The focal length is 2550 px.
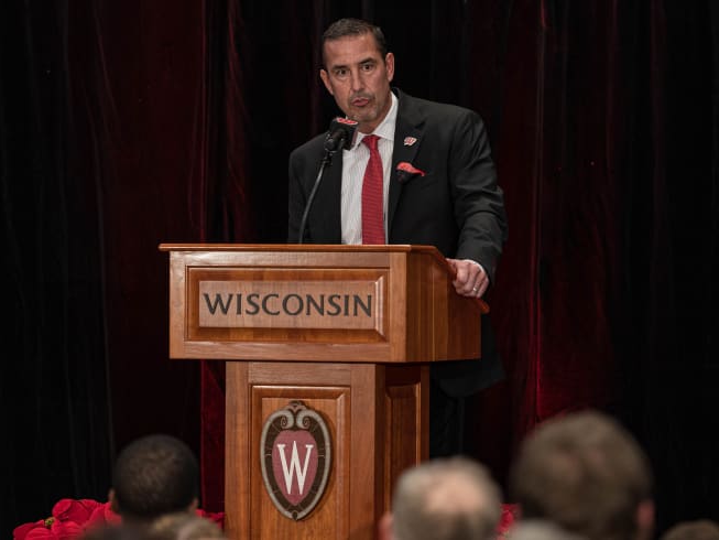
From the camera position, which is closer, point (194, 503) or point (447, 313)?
point (194, 503)

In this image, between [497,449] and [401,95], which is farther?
[497,449]

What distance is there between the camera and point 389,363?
18.5 feet

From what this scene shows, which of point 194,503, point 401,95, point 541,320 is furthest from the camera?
point 541,320

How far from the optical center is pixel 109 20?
9797 mm

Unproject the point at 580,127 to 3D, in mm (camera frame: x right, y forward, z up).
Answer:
(754, 8687, 486)

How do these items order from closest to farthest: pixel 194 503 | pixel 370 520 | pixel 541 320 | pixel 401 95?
pixel 194 503 → pixel 370 520 → pixel 401 95 → pixel 541 320

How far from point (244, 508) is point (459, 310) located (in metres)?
0.75

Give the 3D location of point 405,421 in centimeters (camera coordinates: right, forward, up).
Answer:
(11, 605, -36)

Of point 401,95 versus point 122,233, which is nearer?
point 401,95

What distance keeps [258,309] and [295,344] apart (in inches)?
5.4

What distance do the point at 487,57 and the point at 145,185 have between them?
154cm

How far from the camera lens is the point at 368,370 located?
5.56m

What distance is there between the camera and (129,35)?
9.77m

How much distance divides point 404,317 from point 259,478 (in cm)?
60

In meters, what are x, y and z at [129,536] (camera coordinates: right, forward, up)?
(-0.23, 2.59, -0.27)

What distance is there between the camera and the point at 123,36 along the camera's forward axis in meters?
9.78

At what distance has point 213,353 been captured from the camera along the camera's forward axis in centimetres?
572

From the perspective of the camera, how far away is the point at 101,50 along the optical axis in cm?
976

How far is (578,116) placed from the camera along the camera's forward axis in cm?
869

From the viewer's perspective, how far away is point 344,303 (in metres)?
5.52

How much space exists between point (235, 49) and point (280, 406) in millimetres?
3738

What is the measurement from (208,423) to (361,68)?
2641mm
